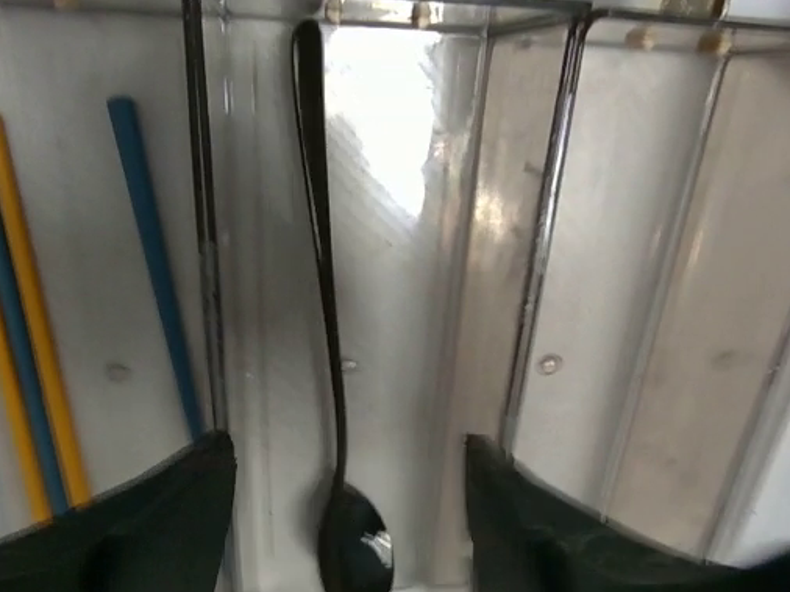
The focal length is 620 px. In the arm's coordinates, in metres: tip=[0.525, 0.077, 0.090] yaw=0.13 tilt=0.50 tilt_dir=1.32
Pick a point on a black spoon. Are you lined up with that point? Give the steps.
Black spoon: pixel (331, 372)
Spot straight below the gripper: (314, 341)
Gap right in the image ≈ 0.005 m
Gap up in the image ≈ -0.013 m
Image right, in the arm's axes = (cos(yaw), sin(yaw)) = (cos(0.13), sin(0.13)) = (0.992, 0.130)
Image up, in the arm's axes = (-sin(yaw), cos(yaw)) = (-0.130, 0.992)
Move = gap right · image right + gap up · image up = 0.005 · (0.992, 0.130) + (-0.013) · (-0.130, 0.992) = (0.007, -0.012) m
New position = tip + move = (0.525, 0.077) + (0.007, -0.012) = (0.532, 0.065) m
Distance to move = √(0.007² + (-0.012)²) = 0.014 m
Lined up (within 0.02 m)? 0.014 < 0.02, so yes
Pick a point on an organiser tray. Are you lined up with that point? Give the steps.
Organiser tray: pixel (556, 231)
Spot straight below the gripper: (314, 341)
Gap right in the image ≈ 0.084 m
Gap up in the image ≈ 0.035 m
Image right, in the arm's axes = (cos(yaw), sin(yaw)) = (cos(0.13), sin(0.13)) = (0.992, 0.130)
Image up, in the arm's axes = (-sin(yaw), cos(yaw)) = (-0.130, 0.992)
Move = gap right · image right + gap up · image up = 0.084 · (0.992, 0.130) + 0.035 · (-0.130, 0.992) = (0.079, 0.046) m
New position = tip + move = (0.525, 0.077) + (0.079, 0.046) = (0.604, 0.123) m
Distance to move = √(0.079² + 0.046²) = 0.091 m
Lined up (within 0.02 m)? 0.091 ≥ 0.02, so no
